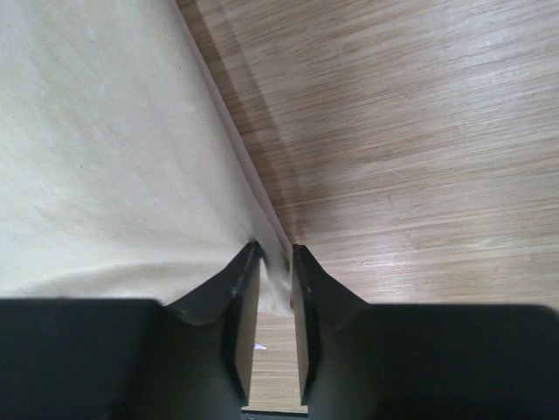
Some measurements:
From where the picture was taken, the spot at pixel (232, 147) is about 12.7 cm away.
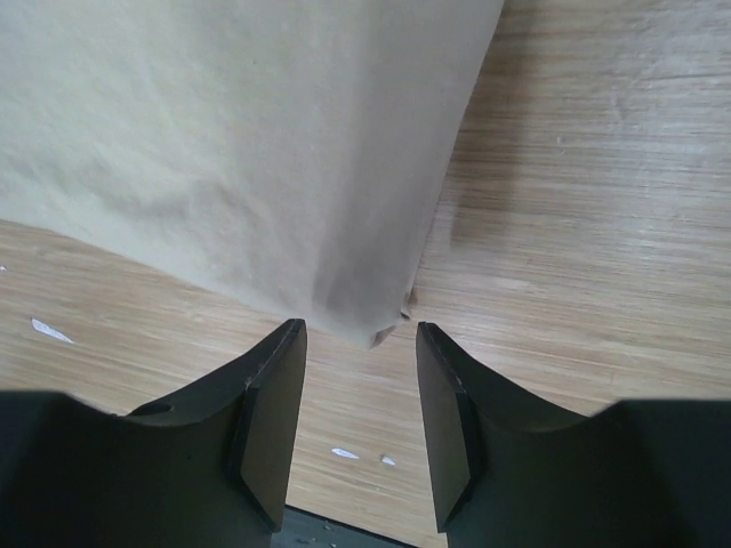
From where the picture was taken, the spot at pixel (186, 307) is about 24.7 cm away.
